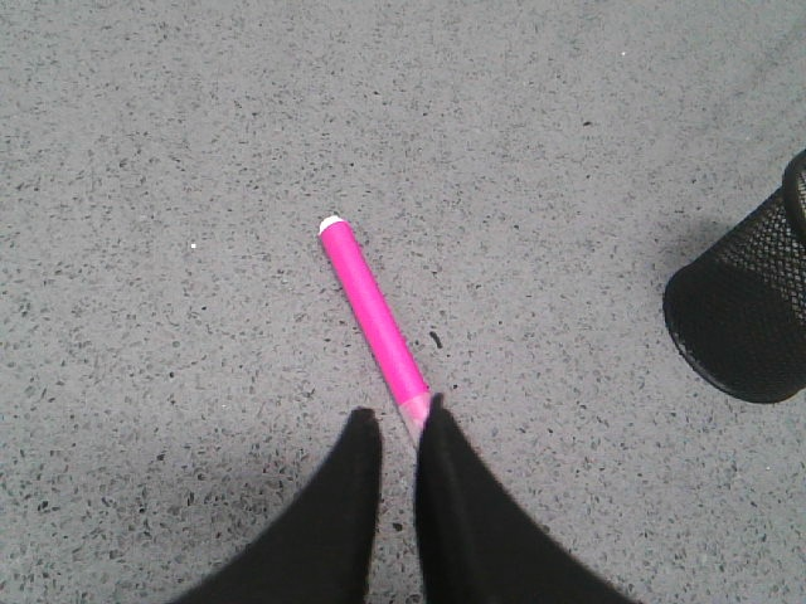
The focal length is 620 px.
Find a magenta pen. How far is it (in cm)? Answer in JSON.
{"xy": [382, 332], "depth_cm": 27.2}
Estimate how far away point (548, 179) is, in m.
0.357
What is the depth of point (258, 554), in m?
0.068
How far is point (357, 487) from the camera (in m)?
0.091
